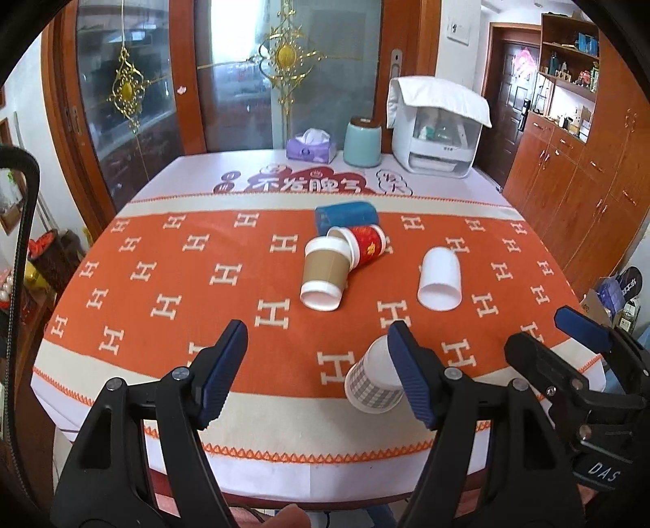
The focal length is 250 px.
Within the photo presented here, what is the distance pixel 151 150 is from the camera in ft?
2.995

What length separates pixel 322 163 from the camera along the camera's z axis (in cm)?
71.8

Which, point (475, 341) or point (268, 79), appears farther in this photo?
point (268, 79)

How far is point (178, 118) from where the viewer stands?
2.264 ft

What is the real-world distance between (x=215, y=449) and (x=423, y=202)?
25.10 inches

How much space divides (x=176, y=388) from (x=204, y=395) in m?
0.011

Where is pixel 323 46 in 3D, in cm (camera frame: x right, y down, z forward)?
(1.5, -66.7, 58.8)

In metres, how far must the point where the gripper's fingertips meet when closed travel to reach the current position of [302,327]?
0.210

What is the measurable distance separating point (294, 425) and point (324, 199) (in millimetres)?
460

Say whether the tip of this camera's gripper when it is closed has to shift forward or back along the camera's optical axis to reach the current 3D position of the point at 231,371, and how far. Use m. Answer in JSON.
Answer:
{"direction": "back", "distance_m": 0.037}

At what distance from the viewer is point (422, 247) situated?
45.3 cm

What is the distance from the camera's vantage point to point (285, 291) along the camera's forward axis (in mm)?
373

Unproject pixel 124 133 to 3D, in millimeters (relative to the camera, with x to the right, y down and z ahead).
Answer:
(-1292, -810, 1127)

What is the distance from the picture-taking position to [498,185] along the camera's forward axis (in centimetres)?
250.8

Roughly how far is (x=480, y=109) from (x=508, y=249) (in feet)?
1.417

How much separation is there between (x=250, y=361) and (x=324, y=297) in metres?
0.129

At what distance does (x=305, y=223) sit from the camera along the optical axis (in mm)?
495

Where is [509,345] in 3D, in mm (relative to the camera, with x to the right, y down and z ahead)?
(96, 45, 93)

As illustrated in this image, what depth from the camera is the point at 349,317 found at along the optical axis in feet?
1.125

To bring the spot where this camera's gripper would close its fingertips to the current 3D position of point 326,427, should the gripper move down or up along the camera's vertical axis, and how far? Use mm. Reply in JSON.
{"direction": "down", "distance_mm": 158}

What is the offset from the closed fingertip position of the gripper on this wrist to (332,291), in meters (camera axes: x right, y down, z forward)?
(0.017, 0.010, 0.186)

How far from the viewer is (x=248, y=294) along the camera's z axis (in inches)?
14.38

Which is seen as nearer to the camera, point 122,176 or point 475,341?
point 475,341

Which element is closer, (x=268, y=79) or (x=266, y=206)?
(x=266, y=206)

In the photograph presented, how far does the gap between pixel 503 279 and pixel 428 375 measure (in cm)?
46.0

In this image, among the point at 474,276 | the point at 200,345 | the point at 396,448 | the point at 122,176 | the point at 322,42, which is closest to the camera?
the point at 396,448

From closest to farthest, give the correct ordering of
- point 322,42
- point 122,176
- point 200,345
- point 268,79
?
point 200,345, point 322,42, point 268,79, point 122,176
